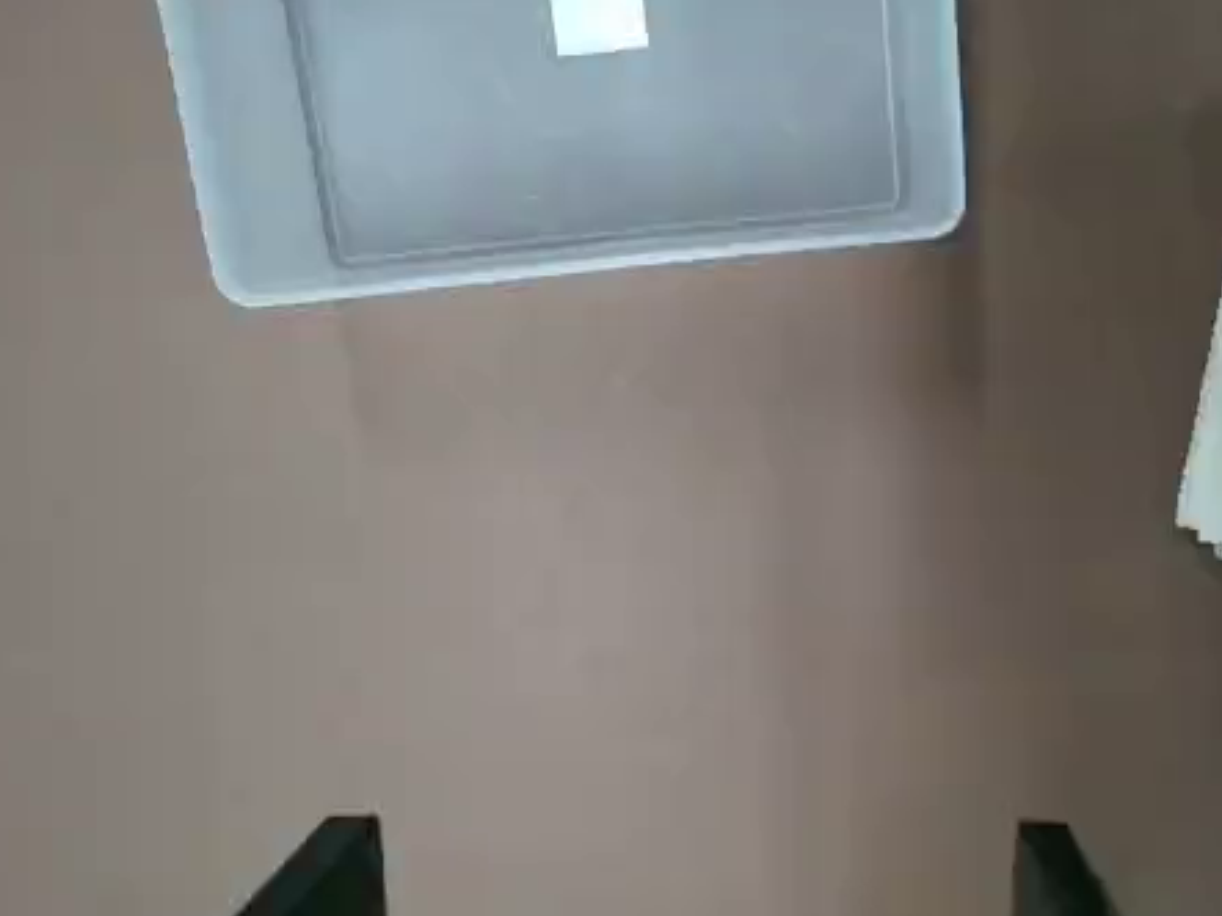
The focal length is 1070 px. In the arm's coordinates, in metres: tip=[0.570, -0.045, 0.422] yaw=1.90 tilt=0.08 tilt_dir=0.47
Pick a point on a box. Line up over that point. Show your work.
Box: at (569, 257)
Going straight down, the gripper lands at: (751, 419)
Error right in the image ~ -0.081 m
Error up in the image ~ 0.085 m
Image right, in the arm's axes = (cos(yaw), sin(yaw)) = (cos(1.90), sin(1.90)) = (-0.323, 0.946)
Image up, in the arm's axes = (-sin(yaw), cos(yaw)) = (-0.946, -0.323)
Move = error right * image right + error up * image up = -0.081 * (-0.323, 0.946) + 0.085 * (-0.946, -0.323) = (-0.054, -0.104) m
Target = tip + move = (0.570, -0.045) + (-0.054, -0.104) = (0.516, -0.149) m
Length of the move = sqrt((-0.054)**2 + (-0.104)**2) = 0.117 m
Lined up to begin with (within 0.02 m)? 0.117 >= 0.02, so no
